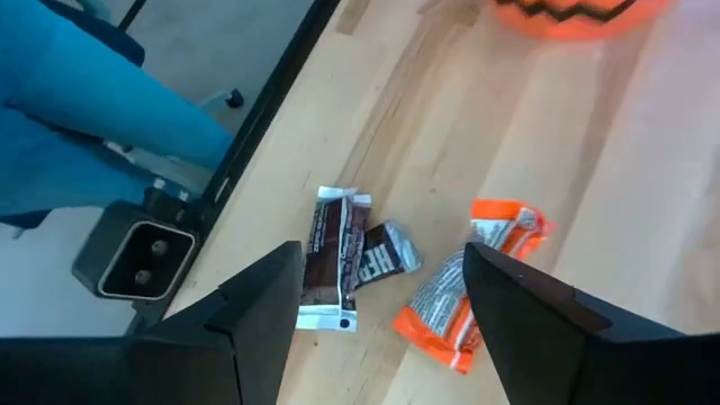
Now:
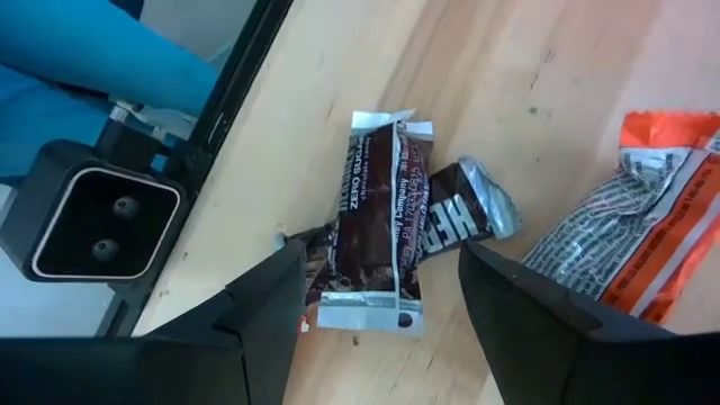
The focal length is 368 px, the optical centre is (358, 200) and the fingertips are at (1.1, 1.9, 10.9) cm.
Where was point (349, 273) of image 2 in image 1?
[310, 293]
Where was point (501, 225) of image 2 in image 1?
[408, 264]
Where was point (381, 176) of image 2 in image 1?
[334, 231]
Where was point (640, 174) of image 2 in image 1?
[482, 234]
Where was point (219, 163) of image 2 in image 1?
[223, 217]
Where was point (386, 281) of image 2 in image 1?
[333, 298]
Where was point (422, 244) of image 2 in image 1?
[358, 275]
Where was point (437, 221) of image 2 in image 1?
[368, 260]
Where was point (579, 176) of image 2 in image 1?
[458, 233]
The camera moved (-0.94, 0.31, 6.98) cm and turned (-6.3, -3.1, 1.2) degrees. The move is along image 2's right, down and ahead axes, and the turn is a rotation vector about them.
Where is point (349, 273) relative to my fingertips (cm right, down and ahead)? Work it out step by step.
Same point in image 1: (310, 293)
Lens distortion: small
Without the rotation = (310, 293) rotated by (6.3, 3.1, -1.2) degrees = (332, 251)
Disparity in y = 251 - 273 = -22 px
Pixels from centre = 251 - 200 = 51 px
Depth = (focal length · move down - pixels from centre · move ahead) / disparity = (368 · 0.31 - 51 · 6.98) / (-22) = (114.08 - 355.98) / (-22) = -241.9 / (-22) = 11.0 cm
Right of the camera = (x - centre x) · depth / focal length = (349 - 358) · 11.0 / 368 = -0.3 cm
Down from the camera = (y - centre y) · depth / focal length = (273 - 200) · 11.0 / 368 = 2.2 cm
From the fingertips = (right, down, depth) - fingertips = (-0.3, 2.2, 11.0) - (1.1, 1.9, 10.9) = (-1.4, 0.3, 0.1) cm
Between the fingers? yes
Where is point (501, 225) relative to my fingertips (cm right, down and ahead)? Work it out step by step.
Same point in image 1: (408, 264)
Lens distortion: small
Without the rotation = (408, 264) rotated by (6.3, 3.1, -1.2) degrees = (429, 222)
Disparity in x = 429 - 501 = -72 px
Pixels from centre = 429 - 358 = 71 px
Depth = (focal length · move right - pixels from centre · move ahead) / disparity = (368 · (-0.94) - 71 · 6.98) / (-72) = (-345.92 - 495.58) / (-72) = -841.5 / (-72) = 11.7 cm
Right of the camera = (x - centre x) · depth / focal length = (501 - 358) · 11.7 / 368 = 4.5 cm
Down from the camera = (y - centre y) · depth / focal length = (225 - 200) · 11.7 / 368 = 0.8 cm
From the fingertips = (right, down, depth) - fingertips = (4.5, 0.8, 11.7) - (1.1, 1.9, 10.9) = (3.4, -1.1, 0.8) cm
Between the fingers? maybe
